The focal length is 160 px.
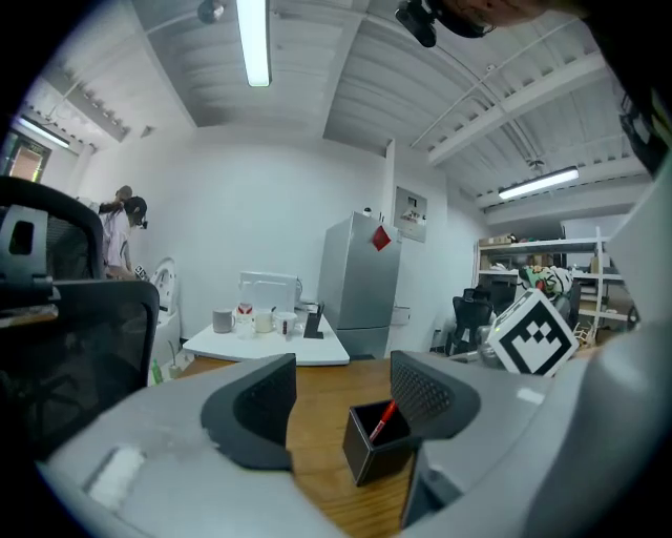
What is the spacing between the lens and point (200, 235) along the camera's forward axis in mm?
1214

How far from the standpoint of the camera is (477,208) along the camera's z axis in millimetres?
2227

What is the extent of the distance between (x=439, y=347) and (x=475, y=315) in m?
1.007

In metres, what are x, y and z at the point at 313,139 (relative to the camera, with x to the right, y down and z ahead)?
(-0.302, -1.519, 1.452)

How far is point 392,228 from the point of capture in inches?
45.46

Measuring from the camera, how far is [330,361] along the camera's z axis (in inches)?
19.58

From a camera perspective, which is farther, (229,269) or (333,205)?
(333,205)

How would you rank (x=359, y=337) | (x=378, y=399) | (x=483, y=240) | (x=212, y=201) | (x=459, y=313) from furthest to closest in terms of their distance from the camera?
(x=483, y=240), (x=459, y=313), (x=212, y=201), (x=359, y=337), (x=378, y=399)

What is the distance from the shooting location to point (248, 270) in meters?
1.351

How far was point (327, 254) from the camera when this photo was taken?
135.1cm

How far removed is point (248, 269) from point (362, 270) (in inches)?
41.20

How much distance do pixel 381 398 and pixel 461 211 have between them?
2839mm

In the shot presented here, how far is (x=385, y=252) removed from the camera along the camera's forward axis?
1.142 m

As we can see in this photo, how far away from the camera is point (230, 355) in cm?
40.4

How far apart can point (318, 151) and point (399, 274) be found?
1.586 meters

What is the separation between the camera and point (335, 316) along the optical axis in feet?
3.462

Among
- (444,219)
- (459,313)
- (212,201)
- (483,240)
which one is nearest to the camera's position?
(212,201)

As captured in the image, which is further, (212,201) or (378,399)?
(212,201)

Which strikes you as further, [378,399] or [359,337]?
[359,337]

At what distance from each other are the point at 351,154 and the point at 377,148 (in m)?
0.447

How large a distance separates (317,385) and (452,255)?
2.400 meters

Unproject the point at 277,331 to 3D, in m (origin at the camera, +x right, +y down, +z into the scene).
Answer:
(-0.265, 0.243, 0.625)

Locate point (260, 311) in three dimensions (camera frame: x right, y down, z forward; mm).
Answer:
(-350, 165, 648)
